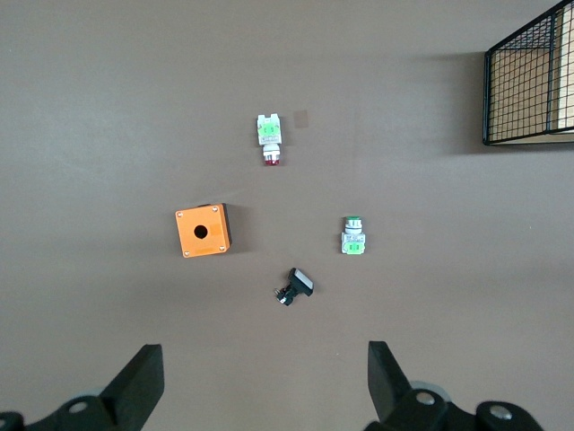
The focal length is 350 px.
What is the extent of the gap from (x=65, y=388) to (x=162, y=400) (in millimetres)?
186

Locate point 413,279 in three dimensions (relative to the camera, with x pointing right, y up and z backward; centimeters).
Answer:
(22.7, -11.0, -63.3)

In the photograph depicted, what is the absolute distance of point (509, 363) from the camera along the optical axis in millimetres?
654

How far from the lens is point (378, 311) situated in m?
0.640

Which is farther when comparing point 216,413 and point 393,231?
point 216,413

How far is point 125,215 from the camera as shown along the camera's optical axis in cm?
61.6

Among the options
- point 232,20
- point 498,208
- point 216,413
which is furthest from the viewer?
point 216,413

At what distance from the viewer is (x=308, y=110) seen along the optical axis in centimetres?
59.7

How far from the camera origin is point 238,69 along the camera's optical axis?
588 mm

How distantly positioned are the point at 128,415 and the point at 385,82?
0.603m

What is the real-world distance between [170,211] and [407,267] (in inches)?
17.20

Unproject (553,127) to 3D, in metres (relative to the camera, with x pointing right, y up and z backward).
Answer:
(0.350, 0.121, -0.457)

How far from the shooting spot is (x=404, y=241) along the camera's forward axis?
624 millimetres

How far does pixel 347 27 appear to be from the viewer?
1.906 ft

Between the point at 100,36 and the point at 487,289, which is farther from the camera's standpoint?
the point at 487,289

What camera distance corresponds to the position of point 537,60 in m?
0.537

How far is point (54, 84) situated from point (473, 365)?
0.908m

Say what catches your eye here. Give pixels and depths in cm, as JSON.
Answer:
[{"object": "red button", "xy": [271, 138], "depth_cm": 57.7}, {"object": "orange box", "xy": [203, 229], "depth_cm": 56.3}, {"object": "light-wood tray", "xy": [529, 85], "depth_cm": 53.0}, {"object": "green-and-white button", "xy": [353, 237], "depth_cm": 59.9}]
